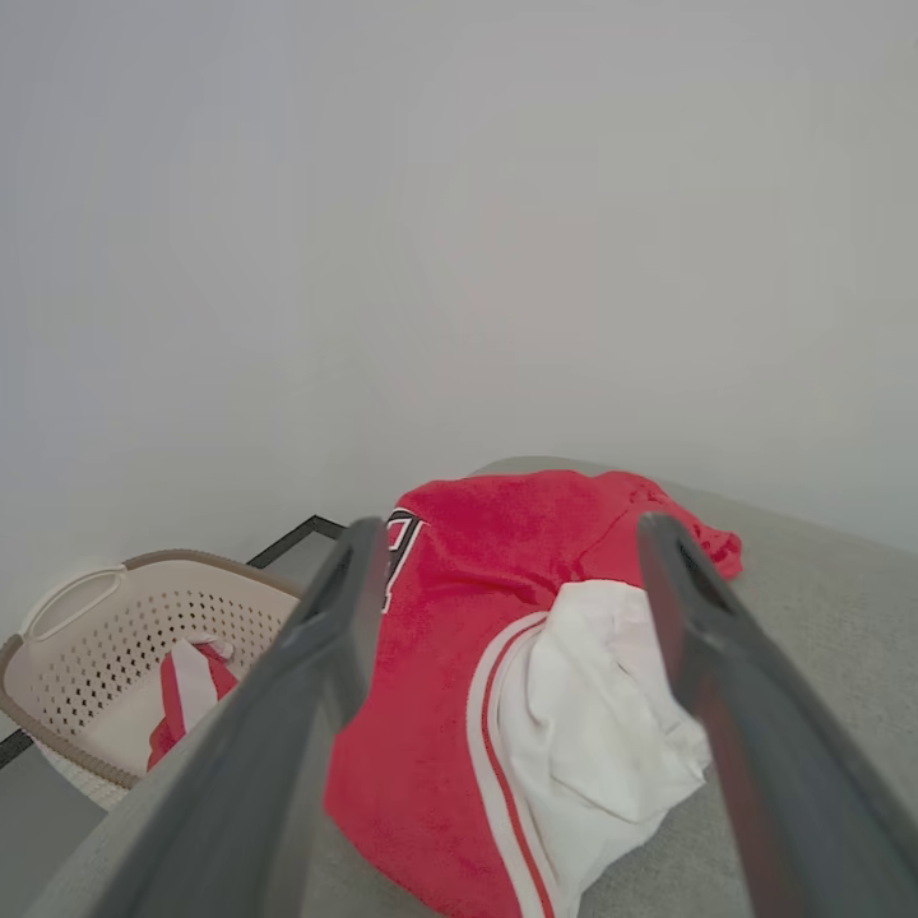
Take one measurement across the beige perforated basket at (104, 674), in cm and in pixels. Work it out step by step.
Actual size ≈ 24.8 cm
Edge pixels: (37, 742), (221, 558)
Apparent size = √((221 − 37)² + (742 − 558)²) = 260 px
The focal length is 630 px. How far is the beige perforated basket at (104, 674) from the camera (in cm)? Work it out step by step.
Depth = focal length × actual size / apparent size = 630 × 24.8 / 260 = 60.1 cm
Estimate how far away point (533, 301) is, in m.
0.657
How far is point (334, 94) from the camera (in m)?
0.654
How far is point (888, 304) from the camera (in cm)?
52.5
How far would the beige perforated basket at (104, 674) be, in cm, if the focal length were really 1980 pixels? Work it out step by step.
Depth = focal length × actual size / apparent size = 1980 × 24.8 / 260 = 188.9 cm
